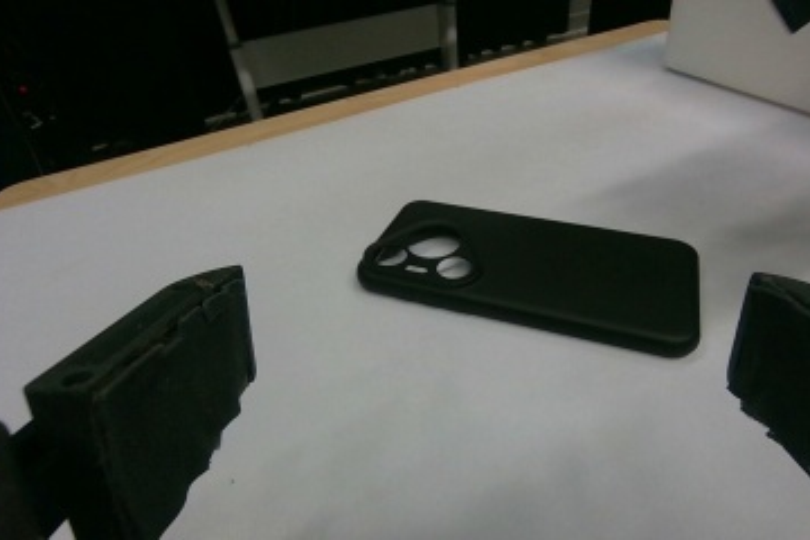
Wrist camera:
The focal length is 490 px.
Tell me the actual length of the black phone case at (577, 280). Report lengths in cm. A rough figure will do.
16cm

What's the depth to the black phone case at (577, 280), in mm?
236mm

